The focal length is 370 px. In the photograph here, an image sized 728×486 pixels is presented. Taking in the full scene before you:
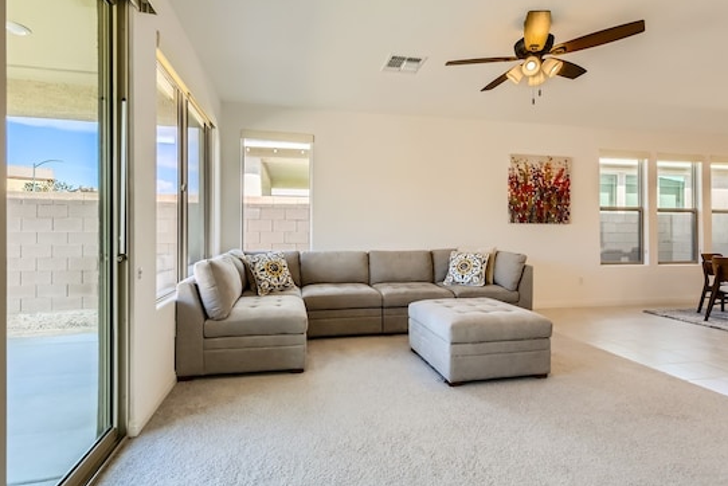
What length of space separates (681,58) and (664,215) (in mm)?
3371

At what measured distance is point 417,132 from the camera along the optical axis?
487 centimetres

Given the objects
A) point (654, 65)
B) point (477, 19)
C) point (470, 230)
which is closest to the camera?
point (477, 19)

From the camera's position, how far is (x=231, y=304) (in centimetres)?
283

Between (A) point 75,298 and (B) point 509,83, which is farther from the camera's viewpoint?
(B) point 509,83

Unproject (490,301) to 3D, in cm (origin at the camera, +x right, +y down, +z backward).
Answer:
(112, 51, -332)

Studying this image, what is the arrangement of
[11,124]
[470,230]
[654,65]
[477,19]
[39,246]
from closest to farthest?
[11,124] < [39,246] < [477,19] < [654,65] < [470,230]

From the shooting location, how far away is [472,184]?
16.6 feet

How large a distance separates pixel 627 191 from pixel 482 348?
4.59 meters

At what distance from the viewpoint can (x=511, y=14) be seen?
244 cm

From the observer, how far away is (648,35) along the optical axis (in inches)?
109

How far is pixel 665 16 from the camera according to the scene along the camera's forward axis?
2.51 metres

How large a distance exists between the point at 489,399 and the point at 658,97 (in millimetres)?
3974

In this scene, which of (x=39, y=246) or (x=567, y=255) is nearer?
(x=39, y=246)

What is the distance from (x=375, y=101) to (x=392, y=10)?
1.88m

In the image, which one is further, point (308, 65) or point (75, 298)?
point (308, 65)

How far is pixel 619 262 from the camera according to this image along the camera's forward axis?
18.3 feet

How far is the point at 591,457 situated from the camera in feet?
5.94

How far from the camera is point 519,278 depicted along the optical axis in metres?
4.16

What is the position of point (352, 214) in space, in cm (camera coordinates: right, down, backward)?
(-15, -38, -476)

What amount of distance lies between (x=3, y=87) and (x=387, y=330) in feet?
11.1

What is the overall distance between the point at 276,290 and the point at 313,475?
2.23m

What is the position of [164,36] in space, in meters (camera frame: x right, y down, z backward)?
(-1.27, -1.31, -2.29)
